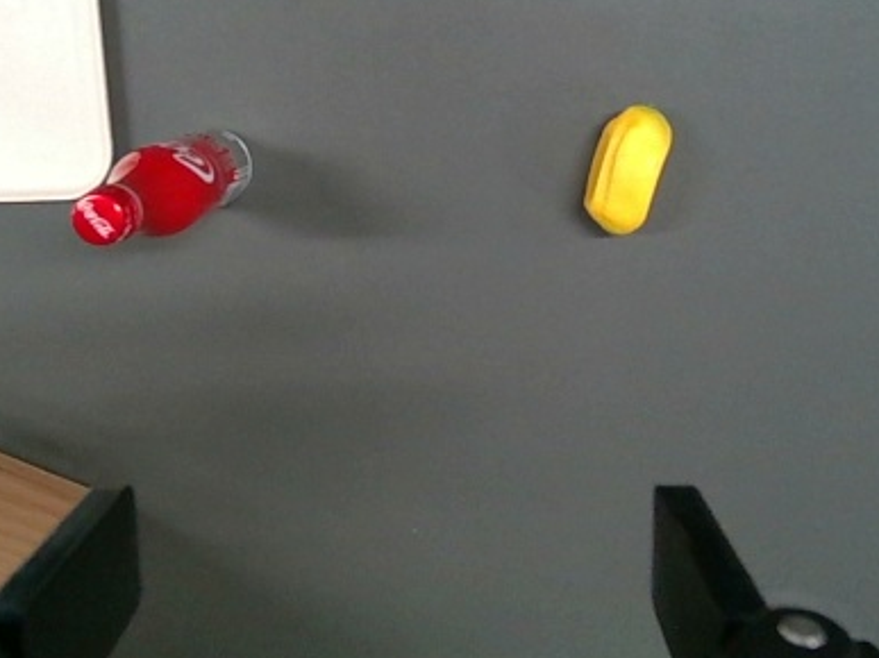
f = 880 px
7cm of clearance, enough for the red cap? True or false?
Answer: true
Estimate how far from the lens the red cap is. Measure in cm. Digits only.
Answer: 42.1
